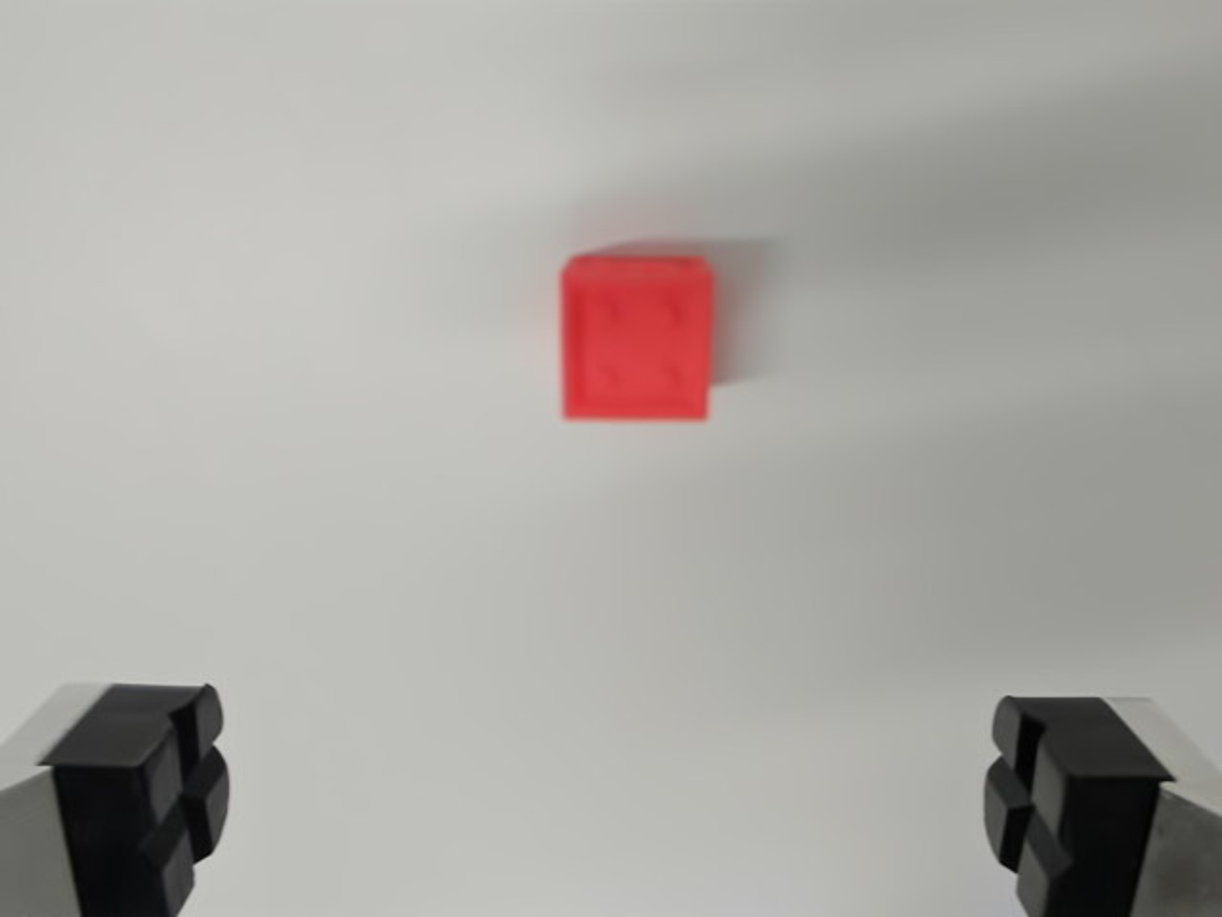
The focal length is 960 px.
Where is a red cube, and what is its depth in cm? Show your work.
Location: (638, 314)
Edge pixels: (562, 337), (711, 337)
Span in the image = 711 - 562 = 149 px
Actual span ~ 5.3 cm
Distance from the camera = focal length * actual span / span in the image = 960 * 5.3 / 149 = 34.1 cm
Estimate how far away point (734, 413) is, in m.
0.403
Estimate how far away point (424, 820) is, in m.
0.464
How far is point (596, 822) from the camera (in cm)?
46.2
